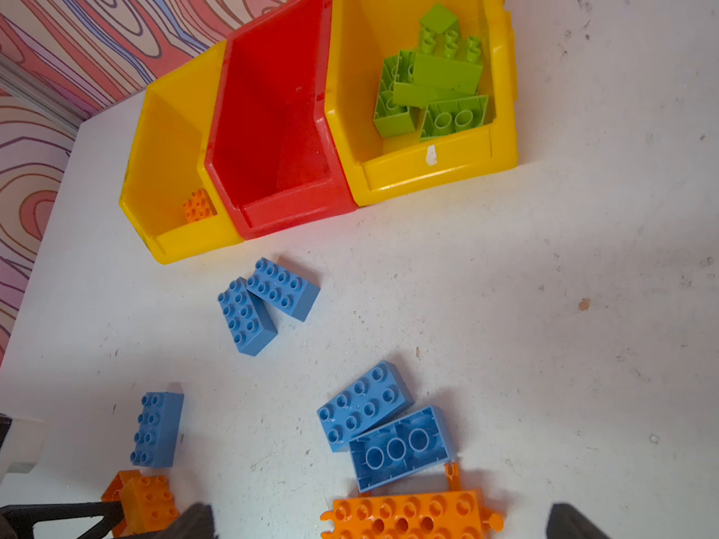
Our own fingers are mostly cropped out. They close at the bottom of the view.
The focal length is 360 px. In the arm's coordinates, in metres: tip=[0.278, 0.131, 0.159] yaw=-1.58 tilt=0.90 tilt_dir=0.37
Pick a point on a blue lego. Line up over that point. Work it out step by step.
Blue lego: at (376, 397)
Going straight down, the gripper lands at: (479, 491)
Gap right in the picture ≈ -0.063 m
Gap up in the picture ≈ 0.053 m
Picture right, in the arm's axes = (cos(yaw), sin(yaw)) = (cos(-1.58), sin(-1.58)) = (-0.009, -1.000)
Picture up, in the arm's axes = (-sin(yaw), cos(yaw)) = (1.000, -0.009)
Move = gap right × picture right + gap up × picture up = -0.063 × (-0.009, -1.000) + 0.053 × (1.000, -0.009) = (0.054, 0.063) m
Target = tip + move = (0.278, 0.131) + (0.054, 0.063) = (0.332, 0.194) m
Length of the move = √(0.054² + 0.063²) = 0.083 m
Lined up already (within 0.02 m)? 0.083 ≥ 0.02, so no
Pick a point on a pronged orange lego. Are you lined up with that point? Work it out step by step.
Pronged orange lego: at (412, 526)
Going straight down, the gripper lands at: (479, 491)
Gap right in the picture ≈ -0.040 m
Gap up in the picture ≈ -0.019 m
Picture right, in the arm's axes = (cos(yaw), sin(yaw)) = (cos(-1.58), sin(-1.58)) = (-0.009, -1.000)
Picture up, in the arm's axes = (-sin(yaw), cos(yaw)) = (1.000, -0.009)
Move = gap right × picture right + gap up × picture up = -0.040 × (-0.009, -1.000) + (-0.019) × (1.000, -0.009) = (-0.019, 0.040) m
Target = tip + move = (0.278, 0.131) + (-0.019, 0.040) = (0.259, 0.171) m
Length of the move = √((-0.019)² + 0.040²) = 0.044 m
Lined up (within 0.02 m)? 0.044 ≥ 0.02, so no
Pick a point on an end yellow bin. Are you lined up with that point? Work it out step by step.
End yellow bin: at (166, 172)
Going straight down, the gripper lands at: (479, 491)
Gap right in the picture ≈ -0.309 m
Gap up in the picture ≈ 0.292 m
Picture right, in the arm's axes = (cos(yaw), sin(yaw)) = (cos(-1.58), sin(-1.58)) = (-0.009, -1.000)
Picture up, in the arm's axes = (-sin(yaw), cos(yaw)) = (1.000, -0.009)
Move = gap right × picture right + gap up × picture up = -0.309 × (-0.009, -1.000) + 0.292 × (1.000, -0.009) = (0.295, 0.306) m
Target = tip + move = (0.278, 0.131) + (0.295, 0.306) = (0.573, 0.437) m
Length of the move = √(0.295² + 0.306²) = 0.425 m
Lined up (within 0.02 m)? 0.425 ≥ 0.02, so no
